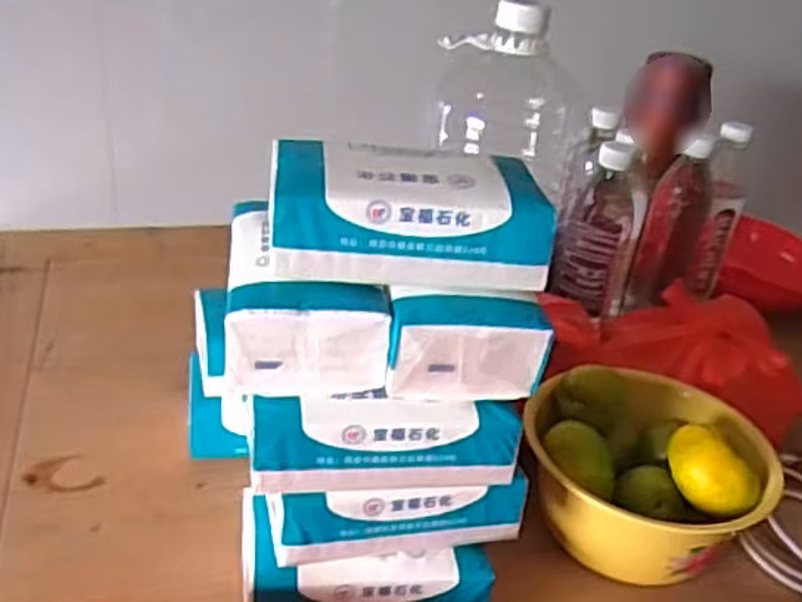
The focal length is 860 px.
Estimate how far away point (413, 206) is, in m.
0.47
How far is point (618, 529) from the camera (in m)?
0.60
